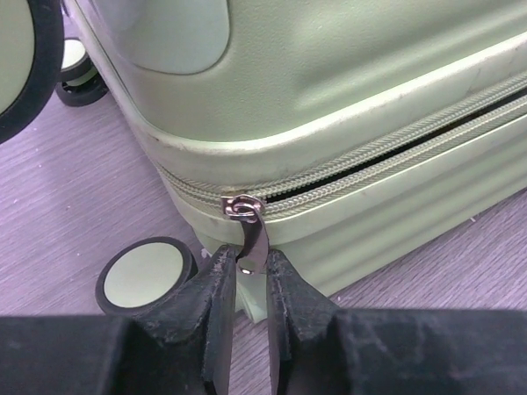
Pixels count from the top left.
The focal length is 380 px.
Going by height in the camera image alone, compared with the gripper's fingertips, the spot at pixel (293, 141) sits higher.
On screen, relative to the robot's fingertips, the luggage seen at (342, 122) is higher.
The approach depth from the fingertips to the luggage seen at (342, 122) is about 0.009 meters.
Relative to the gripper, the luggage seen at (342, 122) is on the right.
